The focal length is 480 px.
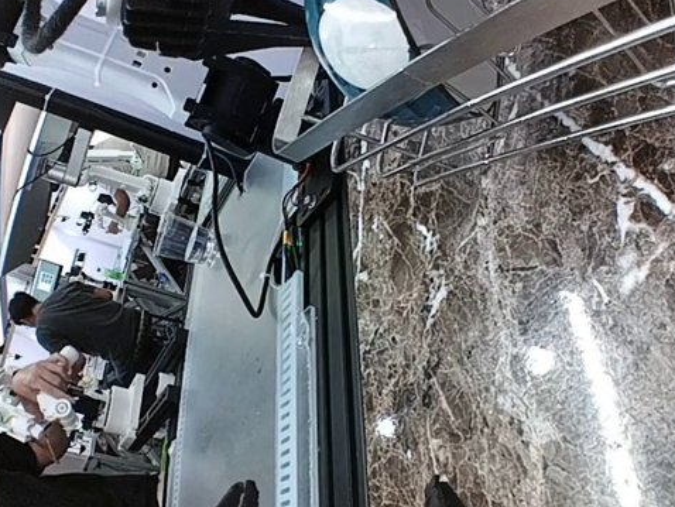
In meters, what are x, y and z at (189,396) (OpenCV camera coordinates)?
(-0.223, 0.215, 0.689)

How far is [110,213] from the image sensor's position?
3.64 metres

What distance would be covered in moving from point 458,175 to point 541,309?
0.381 ft

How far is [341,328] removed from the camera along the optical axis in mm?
365

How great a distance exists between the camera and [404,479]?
0.25 meters

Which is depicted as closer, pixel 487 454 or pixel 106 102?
pixel 487 454

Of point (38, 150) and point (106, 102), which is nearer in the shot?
point (106, 102)

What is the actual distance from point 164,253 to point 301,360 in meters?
0.50

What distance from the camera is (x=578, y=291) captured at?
19.3 centimetres

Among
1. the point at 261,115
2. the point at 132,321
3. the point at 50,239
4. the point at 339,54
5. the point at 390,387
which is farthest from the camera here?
the point at 50,239

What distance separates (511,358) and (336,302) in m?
0.19

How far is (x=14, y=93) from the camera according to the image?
645mm

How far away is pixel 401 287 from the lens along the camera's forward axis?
0.31 m

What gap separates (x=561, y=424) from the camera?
17.9 cm

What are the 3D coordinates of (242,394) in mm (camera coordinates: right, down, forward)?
(-103, 152, 500)

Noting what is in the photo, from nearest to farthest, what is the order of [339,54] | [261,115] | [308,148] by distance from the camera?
1. [339,54]
2. [308,148]
3. [261,115]

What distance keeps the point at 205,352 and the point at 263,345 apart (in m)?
0.23

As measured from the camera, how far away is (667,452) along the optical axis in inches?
5.27

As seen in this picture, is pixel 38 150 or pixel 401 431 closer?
pixel 401 431

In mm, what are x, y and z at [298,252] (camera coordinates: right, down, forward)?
(-39, -1, 483)

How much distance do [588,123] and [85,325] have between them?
269.7 cm

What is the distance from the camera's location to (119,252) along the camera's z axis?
11.875ft

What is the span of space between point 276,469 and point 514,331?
257 millimetres
